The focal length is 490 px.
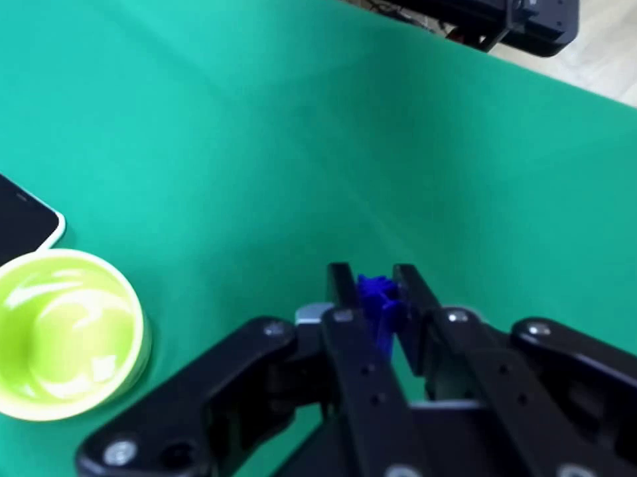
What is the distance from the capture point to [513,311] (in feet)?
1.37

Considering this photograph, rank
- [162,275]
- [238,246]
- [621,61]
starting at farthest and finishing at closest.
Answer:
[621,61], [238,246], [162,275]

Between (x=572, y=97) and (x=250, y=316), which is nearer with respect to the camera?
(x=250, y=316)

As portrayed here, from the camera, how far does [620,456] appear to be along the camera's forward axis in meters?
0.11

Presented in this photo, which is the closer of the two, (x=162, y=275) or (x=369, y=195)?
(x=162, y=275)

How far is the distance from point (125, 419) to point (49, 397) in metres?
0.26

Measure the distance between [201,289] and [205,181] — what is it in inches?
3.41

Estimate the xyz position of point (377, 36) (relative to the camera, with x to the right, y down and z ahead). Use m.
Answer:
(0.056, -0.193, 0.469)

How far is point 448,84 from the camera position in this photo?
1.553 ft

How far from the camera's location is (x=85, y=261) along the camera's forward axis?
0.920 feet

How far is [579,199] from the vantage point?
1.554ft

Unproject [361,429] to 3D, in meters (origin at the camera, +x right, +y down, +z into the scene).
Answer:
(0.007, 0.031, 0.079)

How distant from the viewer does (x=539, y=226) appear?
45.2cm

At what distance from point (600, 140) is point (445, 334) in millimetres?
471

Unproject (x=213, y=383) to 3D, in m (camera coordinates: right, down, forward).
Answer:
(-0.021, 0.030, 0.098)

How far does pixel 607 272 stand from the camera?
455mm

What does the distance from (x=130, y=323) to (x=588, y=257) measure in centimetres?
39.6

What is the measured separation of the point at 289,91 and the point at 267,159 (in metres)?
0.07

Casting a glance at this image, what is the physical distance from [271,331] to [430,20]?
1.734ft

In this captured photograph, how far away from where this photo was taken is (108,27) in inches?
15.69

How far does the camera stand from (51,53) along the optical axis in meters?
0.38

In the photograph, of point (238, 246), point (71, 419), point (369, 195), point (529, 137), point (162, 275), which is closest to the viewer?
point (71, 419)

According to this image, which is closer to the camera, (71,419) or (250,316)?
(71,419)
